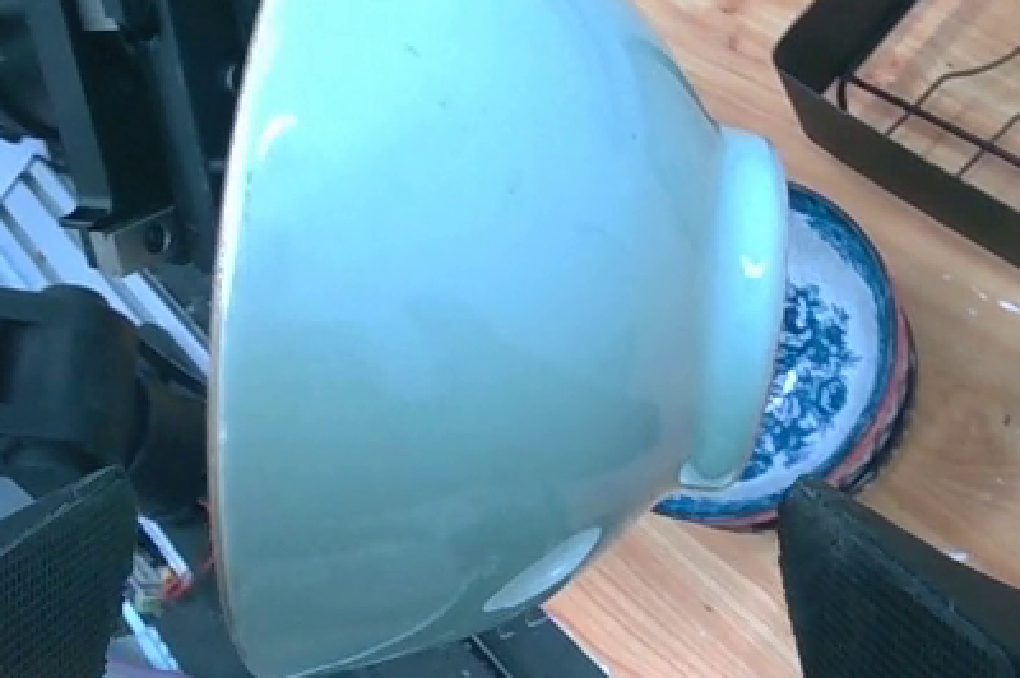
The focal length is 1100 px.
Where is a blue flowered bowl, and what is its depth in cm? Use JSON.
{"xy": [842, 383], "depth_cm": 37.9}
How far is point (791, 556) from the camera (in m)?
0.144
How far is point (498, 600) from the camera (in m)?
0.136
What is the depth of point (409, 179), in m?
0.110
